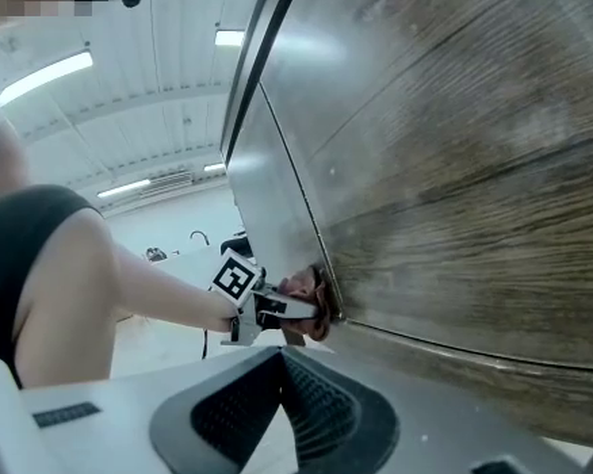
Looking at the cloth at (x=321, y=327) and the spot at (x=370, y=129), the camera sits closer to the spot at (x=370, y=129).
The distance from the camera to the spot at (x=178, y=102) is 2.375 m.
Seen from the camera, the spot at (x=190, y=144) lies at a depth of 3.577 m.
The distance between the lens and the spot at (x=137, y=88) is 1.927 m.
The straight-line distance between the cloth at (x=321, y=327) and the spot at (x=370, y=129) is 0.305 m.
